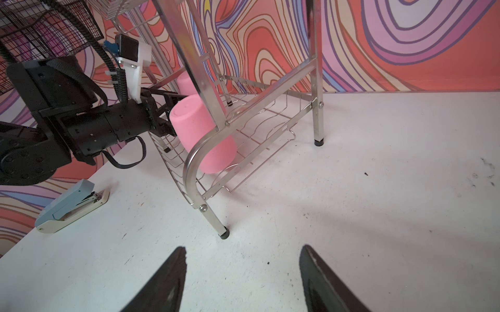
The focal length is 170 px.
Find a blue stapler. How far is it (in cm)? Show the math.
Position in the image: (79, 200)
Opposite edges: (63, 193), (78, 218)
Span in pixels = √((78 − 63)² + (218 − 193)²) = 29 px
Actual span ≈ 6.7 cm
Distance from the camera = focal length × actual span ÷ span in pixels = 170 × 6.7 ÷ 29 = 39.3 cm
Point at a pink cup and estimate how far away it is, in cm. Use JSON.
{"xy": [191, 120], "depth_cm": 23.6}
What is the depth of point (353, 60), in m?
0.386
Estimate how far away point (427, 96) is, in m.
0.319
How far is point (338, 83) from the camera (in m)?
0.431
